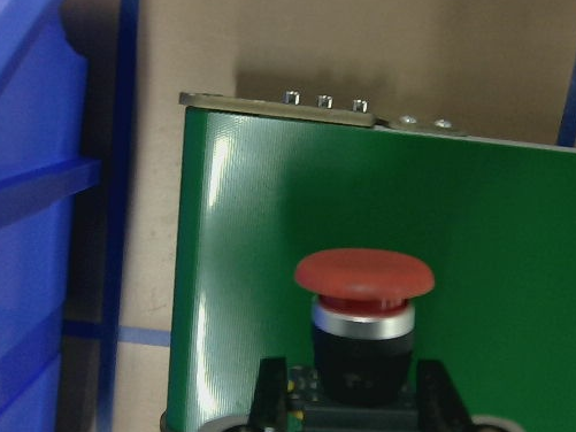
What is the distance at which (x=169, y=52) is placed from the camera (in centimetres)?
28.4

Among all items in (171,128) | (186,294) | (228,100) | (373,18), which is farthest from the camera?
(171,128)

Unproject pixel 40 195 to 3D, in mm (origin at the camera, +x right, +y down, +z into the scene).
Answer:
(-106, -9, 235)

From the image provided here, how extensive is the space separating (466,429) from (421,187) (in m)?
0.125

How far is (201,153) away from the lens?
0.225m

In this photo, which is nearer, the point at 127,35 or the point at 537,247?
the point at 537,247

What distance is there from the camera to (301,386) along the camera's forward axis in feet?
0.487

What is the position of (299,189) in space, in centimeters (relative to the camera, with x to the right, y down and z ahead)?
(0.5, -1.2, 22.7)

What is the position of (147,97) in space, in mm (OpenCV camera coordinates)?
(-75, -64, 290)

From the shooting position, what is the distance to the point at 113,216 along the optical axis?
30.8 cm

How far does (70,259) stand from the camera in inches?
12.39

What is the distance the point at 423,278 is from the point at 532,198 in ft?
0.332

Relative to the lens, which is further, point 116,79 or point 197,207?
point 116,79

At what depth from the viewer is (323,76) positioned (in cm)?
28.1

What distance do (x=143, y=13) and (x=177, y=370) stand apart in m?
0.181

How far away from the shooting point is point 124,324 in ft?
1.060

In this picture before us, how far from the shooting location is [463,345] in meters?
0.239

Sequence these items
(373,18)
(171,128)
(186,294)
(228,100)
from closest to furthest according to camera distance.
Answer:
(228,100), (186,294), (373,18), (171,128)

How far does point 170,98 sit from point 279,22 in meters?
0.071

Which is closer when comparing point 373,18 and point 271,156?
point 271,156

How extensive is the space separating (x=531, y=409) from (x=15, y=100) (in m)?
0.259

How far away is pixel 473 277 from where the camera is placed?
0.760 feet

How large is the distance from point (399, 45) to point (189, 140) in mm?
126
